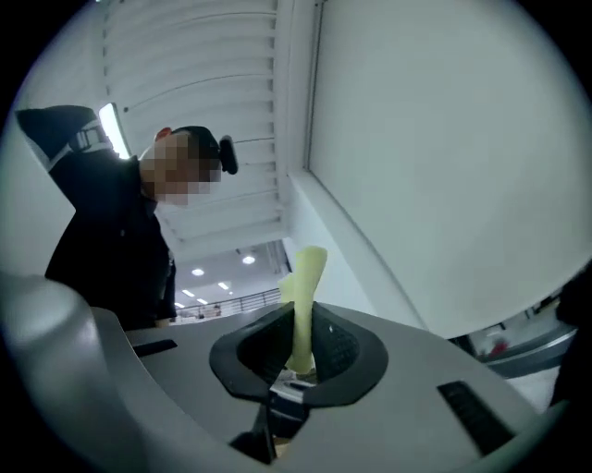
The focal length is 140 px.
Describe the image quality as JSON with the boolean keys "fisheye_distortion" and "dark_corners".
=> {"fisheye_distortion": true, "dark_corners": true}
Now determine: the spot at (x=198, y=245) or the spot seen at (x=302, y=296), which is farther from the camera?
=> the spot at (x=198, y=245)
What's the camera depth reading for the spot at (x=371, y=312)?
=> 0.60 m
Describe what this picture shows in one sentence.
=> A wide-angle view from a gripper shows a pale yellow-green object between its dark jaws, with a person in dark clothing, whose face is pixelated, standing on the left in a white room.
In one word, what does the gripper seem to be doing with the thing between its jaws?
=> Holding
